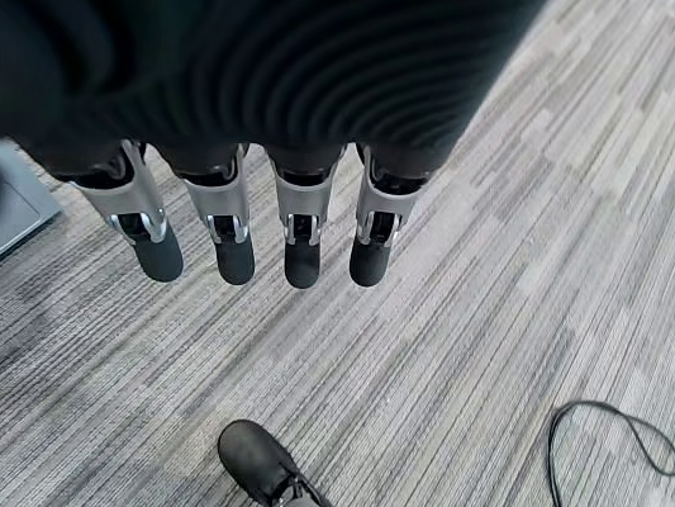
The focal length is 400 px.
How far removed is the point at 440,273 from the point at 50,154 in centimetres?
68.0

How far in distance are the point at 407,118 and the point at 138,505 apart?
600 mm

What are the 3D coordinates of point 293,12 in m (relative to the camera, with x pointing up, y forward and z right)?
(0.033, 0.056, -0.006)

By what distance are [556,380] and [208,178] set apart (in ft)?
2.48

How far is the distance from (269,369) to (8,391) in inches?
13.05

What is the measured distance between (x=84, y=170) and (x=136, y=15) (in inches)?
2.28

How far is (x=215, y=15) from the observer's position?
0.224ft

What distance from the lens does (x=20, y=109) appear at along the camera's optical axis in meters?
0.05

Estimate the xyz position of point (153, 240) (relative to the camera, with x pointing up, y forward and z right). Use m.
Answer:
(0.005, 0.157, -0.072)

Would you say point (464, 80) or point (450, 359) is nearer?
point (464, 80)

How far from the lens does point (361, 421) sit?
0.59m

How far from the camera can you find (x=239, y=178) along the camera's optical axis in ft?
0.45

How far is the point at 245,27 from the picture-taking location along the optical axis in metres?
0.07

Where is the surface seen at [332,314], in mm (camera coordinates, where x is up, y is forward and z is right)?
(-100, 644, -9)

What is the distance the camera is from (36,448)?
19.01 inches

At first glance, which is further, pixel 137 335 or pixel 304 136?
pixel 137 335

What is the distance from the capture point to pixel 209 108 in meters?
0.06

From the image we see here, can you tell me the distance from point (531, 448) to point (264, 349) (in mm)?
462

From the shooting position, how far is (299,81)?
0.06 m

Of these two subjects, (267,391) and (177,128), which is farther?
(267,391)

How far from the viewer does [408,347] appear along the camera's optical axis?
657 mm
